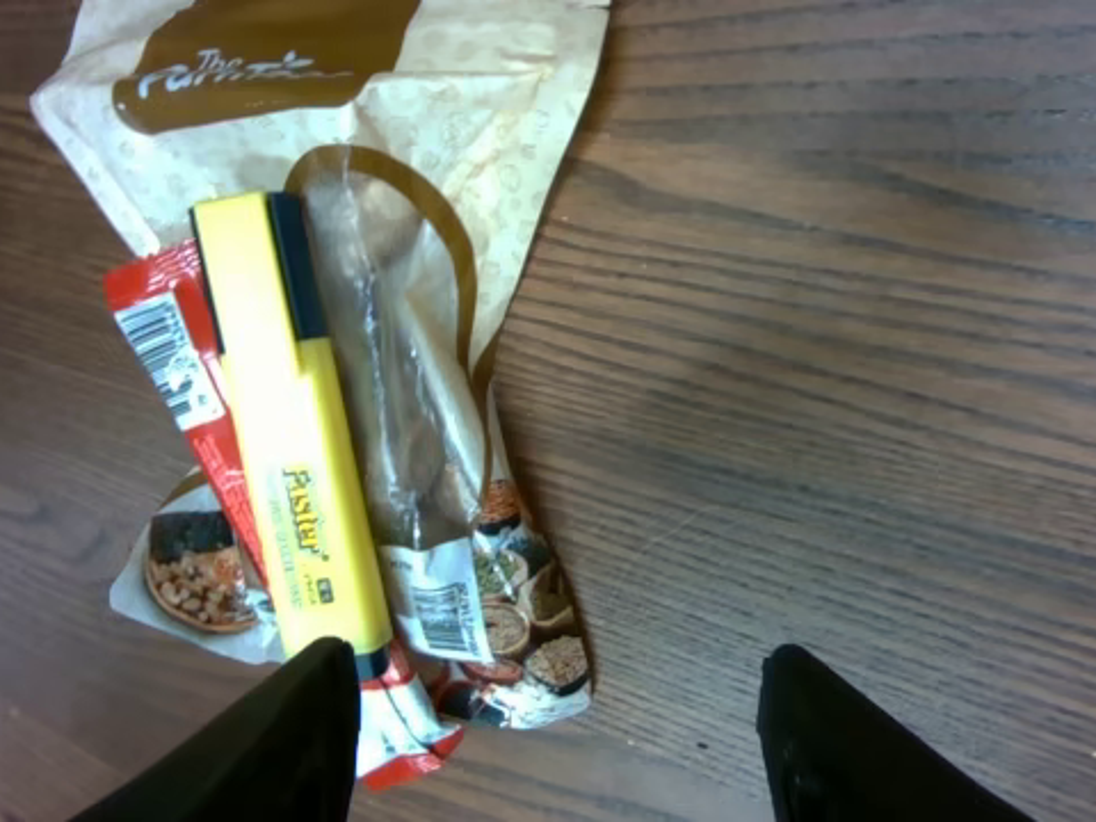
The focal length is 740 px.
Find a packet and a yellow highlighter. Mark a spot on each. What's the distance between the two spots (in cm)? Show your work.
Packet: at (393, 106), depth: about 15.3 cm
Yellow highlighter: at (277, 355), depth: about 16.3 cm
Gap in the image plane: about 5.8 cm
Depth gap = 16.3 - 15.3 = 1.0 cm
Straight-line distance = sqrt(gap in the image plane^2 + depth gap^2) = sqrt(5.8^2 + 1.0^2) = 5.9 cm
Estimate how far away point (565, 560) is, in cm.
20.6
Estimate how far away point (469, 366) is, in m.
0.20
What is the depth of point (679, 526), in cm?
18.9
